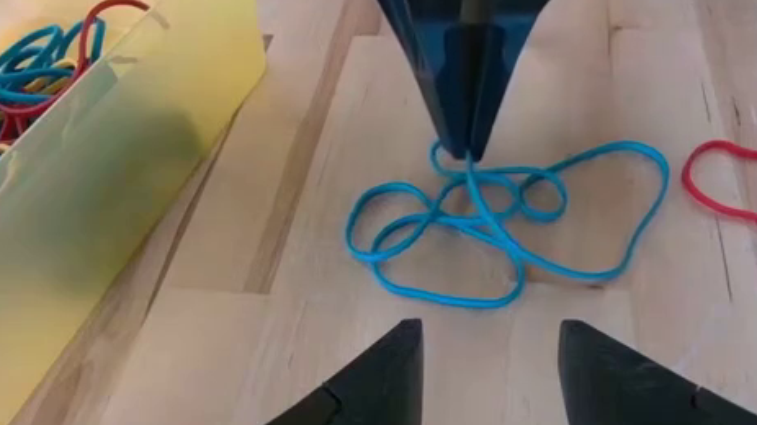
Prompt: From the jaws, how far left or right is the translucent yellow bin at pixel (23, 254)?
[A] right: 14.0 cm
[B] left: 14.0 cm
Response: B

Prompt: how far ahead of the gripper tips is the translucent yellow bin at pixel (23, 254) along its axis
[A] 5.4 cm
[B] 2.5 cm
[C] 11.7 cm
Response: A

